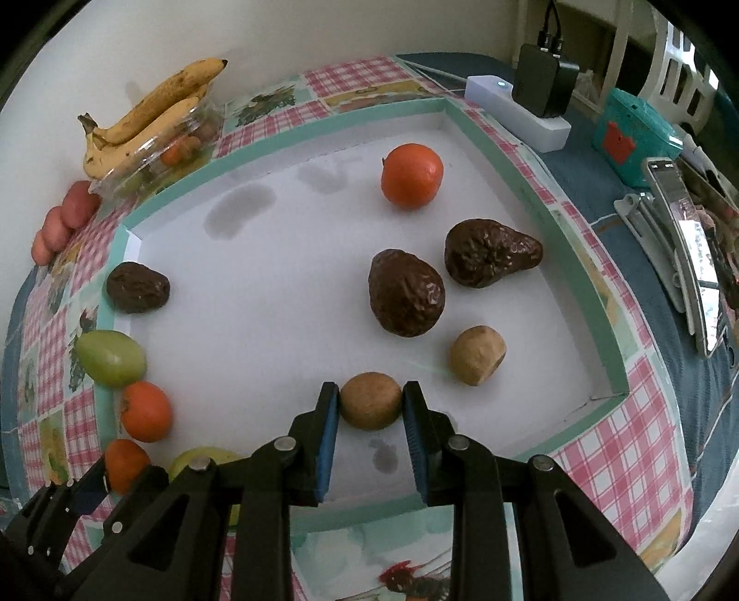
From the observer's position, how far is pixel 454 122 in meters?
0.168

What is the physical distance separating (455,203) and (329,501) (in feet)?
0.594

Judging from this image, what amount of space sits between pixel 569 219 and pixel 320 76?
0.354m

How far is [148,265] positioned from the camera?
0.576 ft

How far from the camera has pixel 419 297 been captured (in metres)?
0.110

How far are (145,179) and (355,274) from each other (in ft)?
1.014

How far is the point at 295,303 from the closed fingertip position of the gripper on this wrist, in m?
0.063

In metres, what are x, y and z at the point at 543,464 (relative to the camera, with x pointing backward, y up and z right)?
(-0.063, -0.043, 0.051)

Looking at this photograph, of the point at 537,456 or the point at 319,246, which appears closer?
the point at 537,456

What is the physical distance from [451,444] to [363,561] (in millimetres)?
90

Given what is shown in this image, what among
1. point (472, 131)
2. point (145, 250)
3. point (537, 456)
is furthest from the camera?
point (145, 250)

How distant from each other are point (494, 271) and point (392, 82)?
0.289 metres

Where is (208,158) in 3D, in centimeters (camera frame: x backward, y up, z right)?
(-22.6, 16.5, -16.5)

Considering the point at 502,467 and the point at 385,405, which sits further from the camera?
the point at 385,405

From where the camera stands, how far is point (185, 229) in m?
0.181

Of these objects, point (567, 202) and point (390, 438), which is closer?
point (390, 438)

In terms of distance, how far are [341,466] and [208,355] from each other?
96 millimetres

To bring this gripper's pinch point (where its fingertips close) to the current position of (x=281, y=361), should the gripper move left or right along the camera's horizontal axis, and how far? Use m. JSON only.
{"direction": "left", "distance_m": 0.045}

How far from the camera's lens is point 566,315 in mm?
129

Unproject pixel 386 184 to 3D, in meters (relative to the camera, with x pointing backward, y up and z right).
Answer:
(-0.147, 0.075, 0.010)

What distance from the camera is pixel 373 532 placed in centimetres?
10.7

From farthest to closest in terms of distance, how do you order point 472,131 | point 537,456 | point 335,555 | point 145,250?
point 145,250
point 472,131
point 335,555
point 537,456

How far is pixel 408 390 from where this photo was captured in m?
0.110

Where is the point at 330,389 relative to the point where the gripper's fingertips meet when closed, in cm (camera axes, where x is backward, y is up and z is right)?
(1.8, 0.7, -1.6)

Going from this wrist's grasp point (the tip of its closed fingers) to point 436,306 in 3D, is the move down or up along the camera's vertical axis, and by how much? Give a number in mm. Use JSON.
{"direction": "up", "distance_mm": 41}

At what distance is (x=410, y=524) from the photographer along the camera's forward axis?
108 mm

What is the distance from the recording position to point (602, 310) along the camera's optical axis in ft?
0.333
